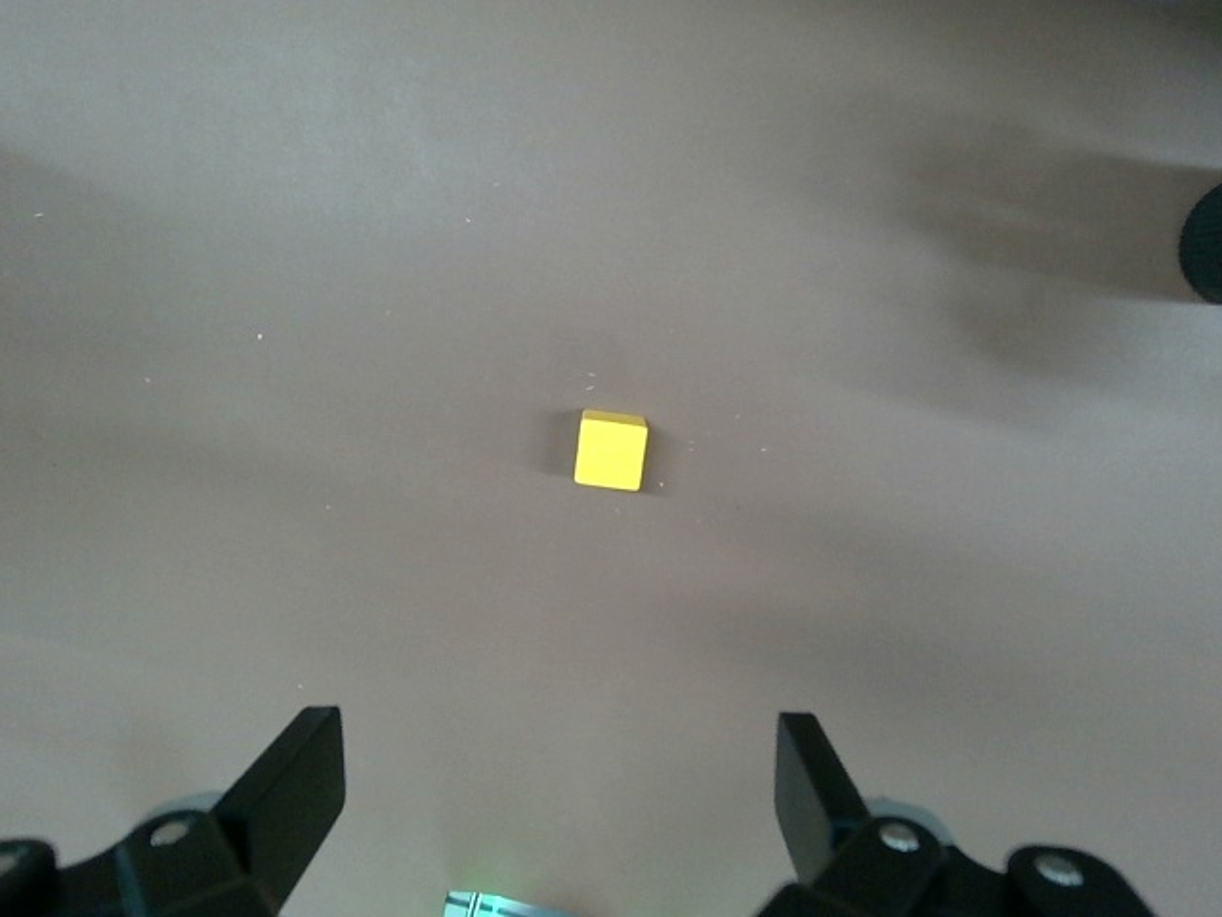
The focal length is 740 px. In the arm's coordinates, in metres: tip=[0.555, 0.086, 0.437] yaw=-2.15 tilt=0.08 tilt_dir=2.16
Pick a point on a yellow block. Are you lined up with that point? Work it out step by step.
Yellow block: pixel (613, 438)
Spot straight below the gripper: (612, 442)
Error right in the image ≈ 0.002 m
Error up in the image ≈ 0.002 m
Image right, in the arm's axes = (cos(yaw), sin(yaw)) = (cos(-2.15), sin(-2.15)) = (-0.547, -0.837)
Image up, in the arm's axes = (-sin(yaw), cos(yaw)) = (0.837, -0.547)
Move = error right · image right + error up · image up = 0.002 · (-0.547, -0.837) + 0.002 · (0.837, -0.547) = (0.001, -0.003) m
Target = tip + move = (0.555, 0.086) + (0.001, -0.003) = (0.556, 0.083) m
Distance to move = √(0.001² + (-0.003)²) = 0.003 m
Lined up (within 0.02 m)? 0.003 < 0.02, so yes
